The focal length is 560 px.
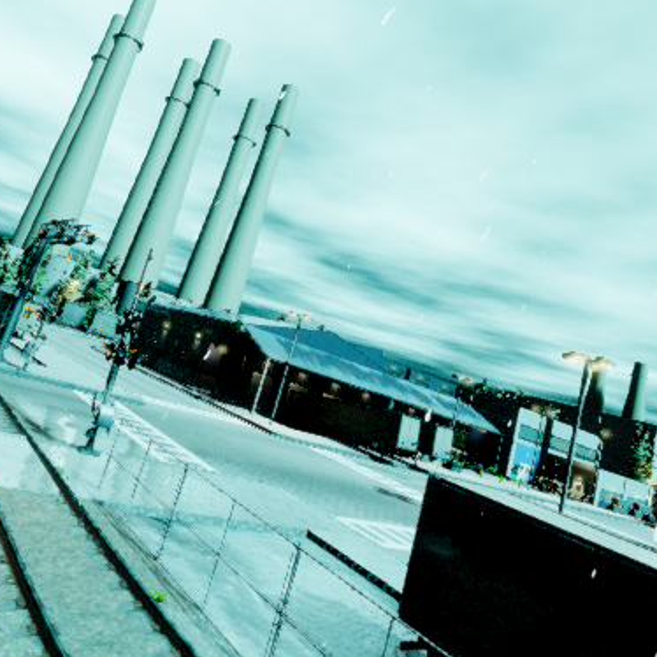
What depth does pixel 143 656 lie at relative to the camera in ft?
29.8

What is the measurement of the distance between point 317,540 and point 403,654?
5.71 m

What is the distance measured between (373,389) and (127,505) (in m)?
48.2

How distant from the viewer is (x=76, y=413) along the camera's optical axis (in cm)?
2683

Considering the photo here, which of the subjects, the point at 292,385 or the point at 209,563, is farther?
the point at 292,385

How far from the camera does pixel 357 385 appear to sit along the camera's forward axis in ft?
199

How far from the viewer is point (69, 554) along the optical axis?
11.4 m

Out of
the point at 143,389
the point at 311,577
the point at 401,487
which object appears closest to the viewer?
the point at 311,577

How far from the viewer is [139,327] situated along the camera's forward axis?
3004 inches

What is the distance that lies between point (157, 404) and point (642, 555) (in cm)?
3403

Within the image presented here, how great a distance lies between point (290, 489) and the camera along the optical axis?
27.0 meters

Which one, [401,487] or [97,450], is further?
[401,487]

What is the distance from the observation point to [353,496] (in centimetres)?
3093

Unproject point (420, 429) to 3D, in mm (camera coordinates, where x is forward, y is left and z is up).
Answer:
(55396, -7938, -8824)

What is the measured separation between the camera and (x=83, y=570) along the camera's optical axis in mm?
10966

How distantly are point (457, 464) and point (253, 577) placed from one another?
5318 centimetres

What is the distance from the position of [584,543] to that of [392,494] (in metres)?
26.5

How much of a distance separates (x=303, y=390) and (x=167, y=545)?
163 ft

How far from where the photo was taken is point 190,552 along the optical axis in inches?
575

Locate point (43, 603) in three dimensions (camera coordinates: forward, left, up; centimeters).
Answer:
(915, 457, -428)

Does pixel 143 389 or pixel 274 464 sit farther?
pixel 143 389

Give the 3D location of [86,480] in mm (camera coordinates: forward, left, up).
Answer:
(16375, 7077, -4338)

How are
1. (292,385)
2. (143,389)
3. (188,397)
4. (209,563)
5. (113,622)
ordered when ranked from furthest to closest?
(292,385) > (188,397) > (143,389) > (209,563) > (113,622)
